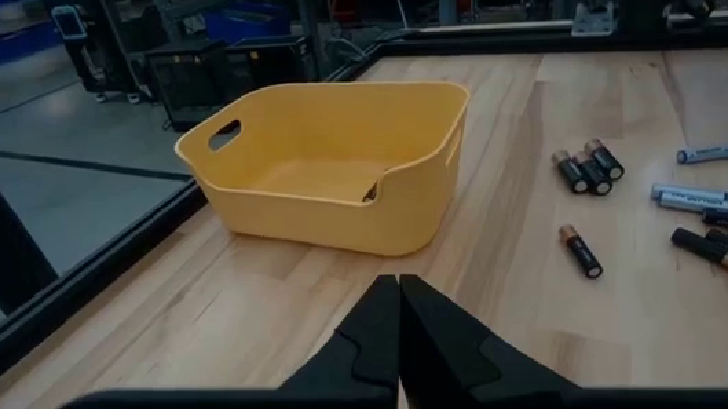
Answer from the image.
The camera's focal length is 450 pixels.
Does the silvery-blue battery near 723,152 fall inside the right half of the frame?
yes
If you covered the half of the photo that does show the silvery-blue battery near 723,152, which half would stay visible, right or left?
left
